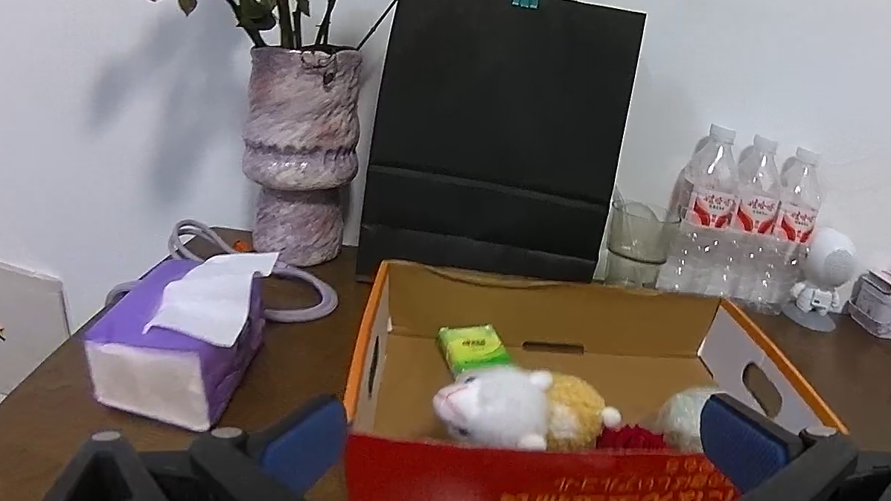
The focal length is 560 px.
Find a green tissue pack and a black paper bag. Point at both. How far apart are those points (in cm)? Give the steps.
Green tissue pack: at (471, 345), depth: about 46.1 cm
Black paper bag: at (502, 135), depth: about 54.8 cm
Difference across the image: about 19.8 cm
Depth difference = 54.8 - 46.1 = 8.7 cm
Straight-line distance = sqrt(difference across the image^2 + depth difference^2) = sqrt(19.8^2 + 8.7^2) = 21.6 cm
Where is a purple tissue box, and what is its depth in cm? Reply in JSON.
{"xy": [173, 340], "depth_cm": 30.2}
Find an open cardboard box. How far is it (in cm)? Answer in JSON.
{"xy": [543, 487], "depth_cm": 29.2}
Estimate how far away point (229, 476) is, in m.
0.075
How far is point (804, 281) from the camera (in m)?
0.696
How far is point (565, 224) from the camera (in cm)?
57.3
